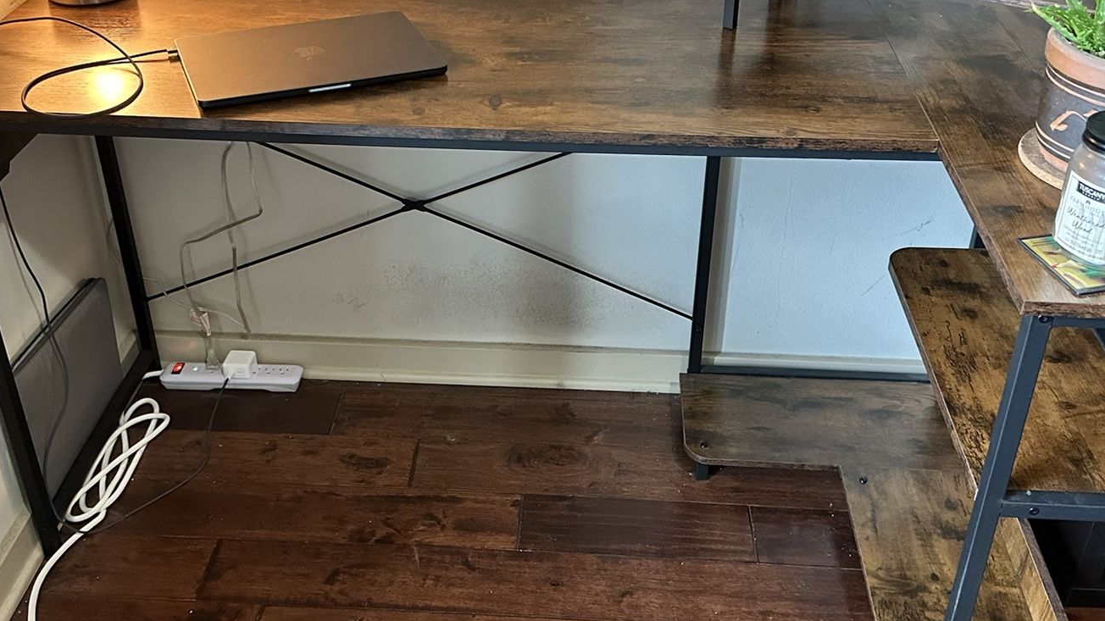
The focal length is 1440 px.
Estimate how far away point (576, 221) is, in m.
2.13
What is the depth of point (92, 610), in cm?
183.4
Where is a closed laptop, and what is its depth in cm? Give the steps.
Position in the image: (306, 58)
Edge pixels: (182, 67), (433, 47)
Size in pixels = √((433 - 182)² + (67 - 47)²) = 252 px
Physical size ≈ 29.0 cm
Distance = focal length · physical size / size in pixels = 1440 · 29.0 / 252 = 165.7 cm
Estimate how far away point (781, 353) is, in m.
2.22
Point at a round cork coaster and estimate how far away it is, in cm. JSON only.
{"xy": [1056, 178], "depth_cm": 143.5}
